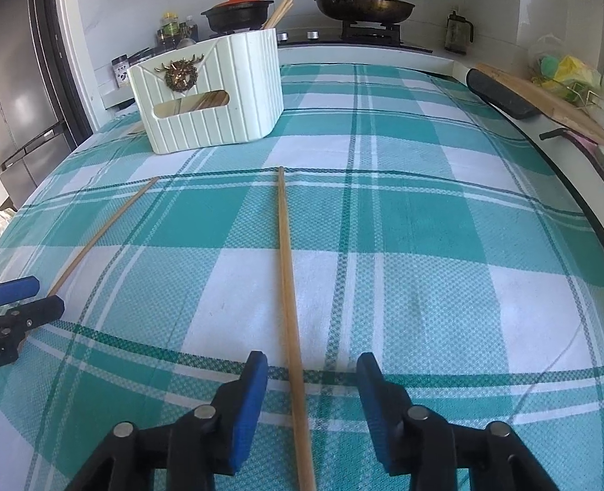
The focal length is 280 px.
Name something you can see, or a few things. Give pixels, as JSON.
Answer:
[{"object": "wooden board", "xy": [540, 95]}, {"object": "pan", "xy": [364, 6]}]

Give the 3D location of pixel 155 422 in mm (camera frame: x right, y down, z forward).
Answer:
(-74, 84, 105)

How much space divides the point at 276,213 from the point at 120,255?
0.129 metres

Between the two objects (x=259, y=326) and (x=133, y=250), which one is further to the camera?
(x=133, y=250)

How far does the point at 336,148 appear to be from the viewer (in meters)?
0.269

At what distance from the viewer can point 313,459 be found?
3.66 inches

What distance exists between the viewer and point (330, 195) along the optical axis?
21.4cm

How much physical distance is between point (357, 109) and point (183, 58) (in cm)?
23.4

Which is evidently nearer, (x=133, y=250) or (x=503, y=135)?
(x=133, y=250)

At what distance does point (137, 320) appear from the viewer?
14.9 cm

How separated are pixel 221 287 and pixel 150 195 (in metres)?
0.151

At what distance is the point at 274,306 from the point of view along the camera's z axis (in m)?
0.149

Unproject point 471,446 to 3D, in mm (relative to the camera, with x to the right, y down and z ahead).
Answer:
(50, 56, 55)

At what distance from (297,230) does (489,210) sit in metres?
0.158

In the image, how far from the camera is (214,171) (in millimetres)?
260

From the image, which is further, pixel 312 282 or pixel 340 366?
pixel 312 282

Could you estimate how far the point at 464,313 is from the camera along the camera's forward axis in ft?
0.441

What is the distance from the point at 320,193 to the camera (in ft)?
0.712
